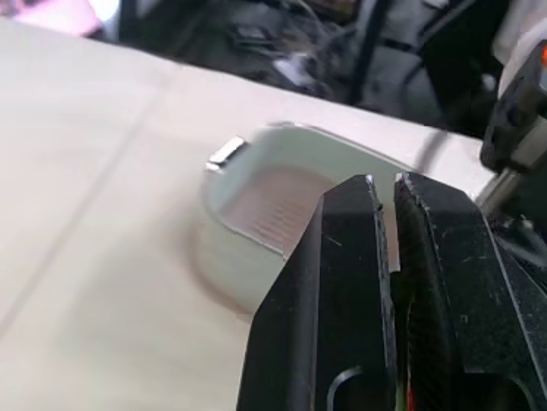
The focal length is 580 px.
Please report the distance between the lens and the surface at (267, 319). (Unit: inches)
2.7
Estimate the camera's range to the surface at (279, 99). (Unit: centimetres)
64.3
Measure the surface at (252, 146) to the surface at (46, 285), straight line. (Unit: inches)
6.4
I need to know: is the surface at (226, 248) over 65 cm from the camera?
no
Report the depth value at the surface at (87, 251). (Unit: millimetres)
417
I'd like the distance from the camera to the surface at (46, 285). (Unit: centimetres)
39.1
